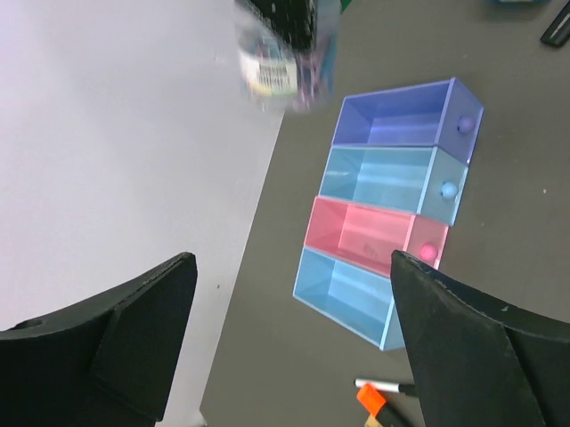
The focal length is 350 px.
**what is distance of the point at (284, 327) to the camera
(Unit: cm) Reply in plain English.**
About 60.7 cm from the camera.

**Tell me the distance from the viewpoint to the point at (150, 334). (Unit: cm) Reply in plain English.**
Looks like 10.3 cm.

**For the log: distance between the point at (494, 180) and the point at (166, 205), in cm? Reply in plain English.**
Close to 52.4 cm.

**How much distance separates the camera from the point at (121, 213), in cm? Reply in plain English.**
It's roughly 60.1 cm from the lens.

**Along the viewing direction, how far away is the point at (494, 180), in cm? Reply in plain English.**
38.7 cm.

